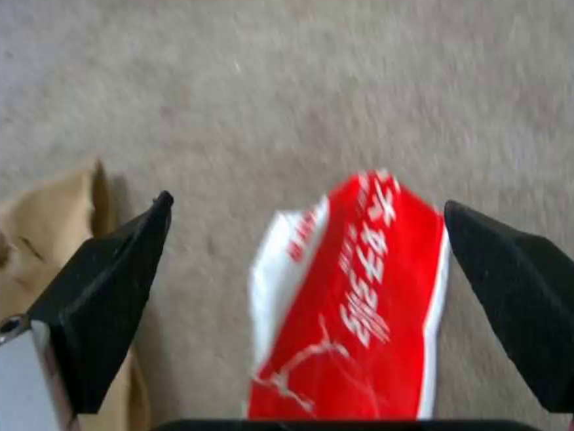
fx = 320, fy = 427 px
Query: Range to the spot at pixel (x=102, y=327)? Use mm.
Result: 79 millimeters
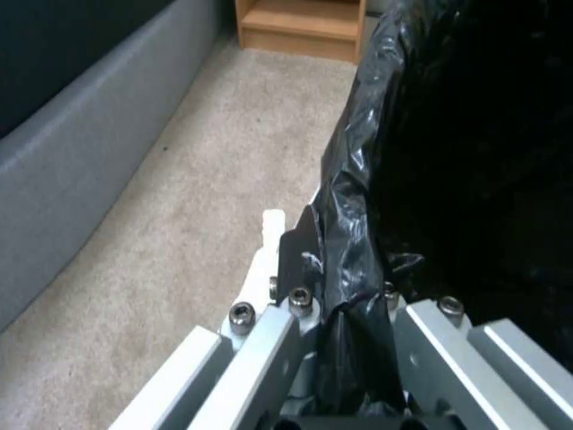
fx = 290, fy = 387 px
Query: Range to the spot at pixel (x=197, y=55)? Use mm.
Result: 836 millimeters
